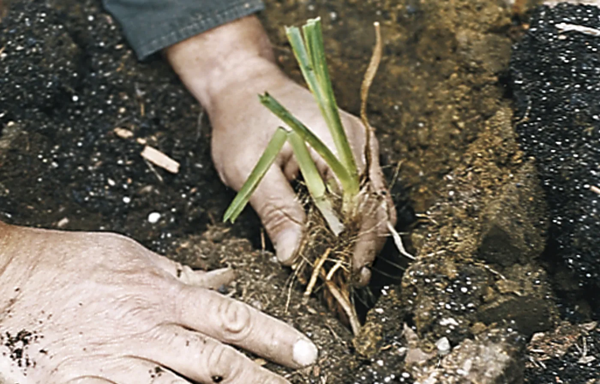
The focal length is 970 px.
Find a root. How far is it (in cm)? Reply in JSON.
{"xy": [315, 275], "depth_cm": 67.0}
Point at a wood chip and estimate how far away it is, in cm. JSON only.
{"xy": [160, 159], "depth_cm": 76.4}
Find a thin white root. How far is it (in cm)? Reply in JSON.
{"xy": [345, 307], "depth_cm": 66.9}
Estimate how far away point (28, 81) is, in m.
0.742
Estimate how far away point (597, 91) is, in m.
0.608
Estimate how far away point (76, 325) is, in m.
0.628
